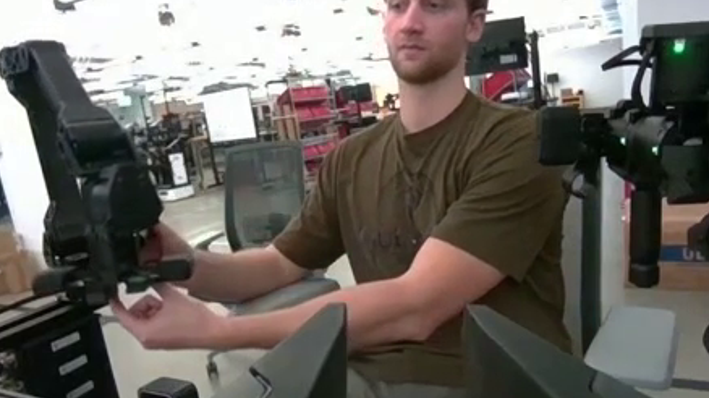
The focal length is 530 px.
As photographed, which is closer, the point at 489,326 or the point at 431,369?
the point at 489,326

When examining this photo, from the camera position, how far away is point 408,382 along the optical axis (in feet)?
2.097

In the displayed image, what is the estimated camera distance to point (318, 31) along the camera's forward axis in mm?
4332

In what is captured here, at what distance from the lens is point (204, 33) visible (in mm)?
4297

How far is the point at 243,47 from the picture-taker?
434.1 centimetres

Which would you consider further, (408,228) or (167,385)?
(408,228)

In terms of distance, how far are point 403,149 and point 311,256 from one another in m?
0.213

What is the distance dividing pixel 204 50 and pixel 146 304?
4162mm

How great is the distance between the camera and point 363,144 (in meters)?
0.731

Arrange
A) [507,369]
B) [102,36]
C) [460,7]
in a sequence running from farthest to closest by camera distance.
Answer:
[102,36], [460,7], [507,369]

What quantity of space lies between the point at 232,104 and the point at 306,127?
619 millimetres

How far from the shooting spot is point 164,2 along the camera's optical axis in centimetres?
422.2

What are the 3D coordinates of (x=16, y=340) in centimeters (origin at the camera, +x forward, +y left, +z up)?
(70.9, 46.6, -19.6)

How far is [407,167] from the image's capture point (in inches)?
26.00

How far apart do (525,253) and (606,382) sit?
20.53 inches

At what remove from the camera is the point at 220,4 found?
13.951ft

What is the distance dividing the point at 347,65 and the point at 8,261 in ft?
9.379

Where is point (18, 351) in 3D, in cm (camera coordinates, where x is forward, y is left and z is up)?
(70.5, 46.3, -21.1)

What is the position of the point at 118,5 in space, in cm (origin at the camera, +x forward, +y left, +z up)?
(420.2, 184.6, 151.0)

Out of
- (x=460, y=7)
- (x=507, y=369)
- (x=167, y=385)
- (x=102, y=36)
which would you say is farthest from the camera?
(x=102, y=36)

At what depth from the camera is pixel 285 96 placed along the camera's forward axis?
169.16 inches

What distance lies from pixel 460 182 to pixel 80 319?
60.9 centimetres
